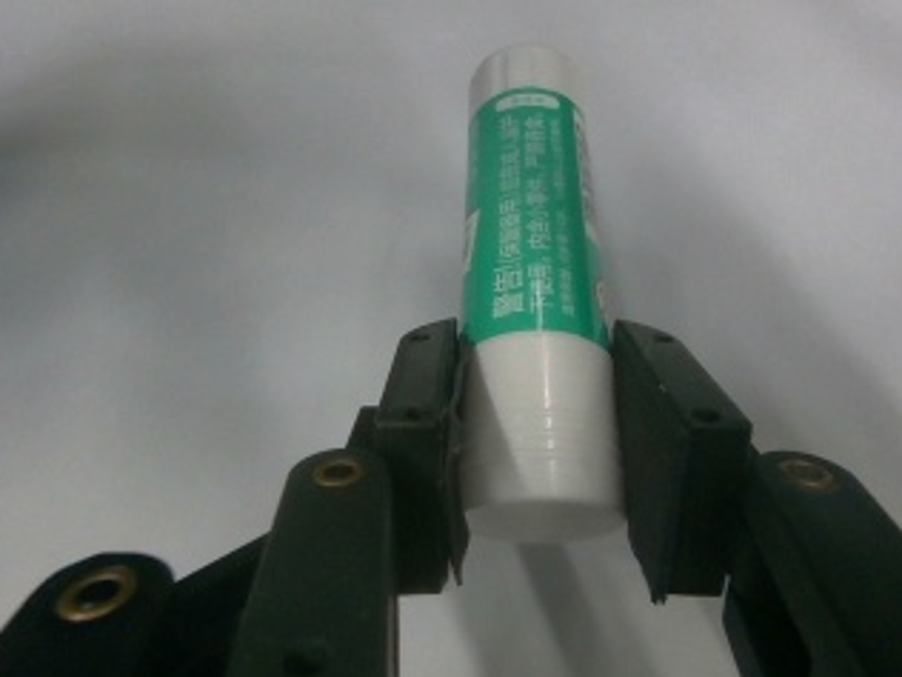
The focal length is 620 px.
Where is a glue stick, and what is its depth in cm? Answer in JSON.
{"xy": [538, 438], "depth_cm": 7.4}
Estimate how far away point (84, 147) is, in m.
0.21
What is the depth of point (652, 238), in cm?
17.2
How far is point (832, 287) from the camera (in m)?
0.16
